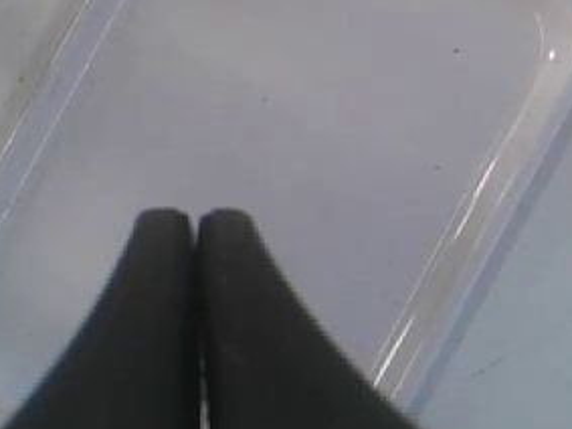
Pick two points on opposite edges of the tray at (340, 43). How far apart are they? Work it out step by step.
True size ~ 20.6 cm
Opposite edges: (48, 67), (468, 297)
Size in pixels = sqrt((468 - 48)**2 + (297 - 67)**2) = 479 px
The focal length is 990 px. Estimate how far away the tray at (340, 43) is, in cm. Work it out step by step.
Depth = focal length * true size / size in pixels = 990 * 20.6 / 479 = 42.6 cm
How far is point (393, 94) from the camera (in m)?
0.42
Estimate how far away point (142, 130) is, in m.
0.44
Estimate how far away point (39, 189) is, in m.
0.45
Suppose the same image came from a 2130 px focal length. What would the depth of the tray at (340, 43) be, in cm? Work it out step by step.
Depth = focal length * true size / size in pixels = 2130 * 20.6 / 479 = 91.6 cm
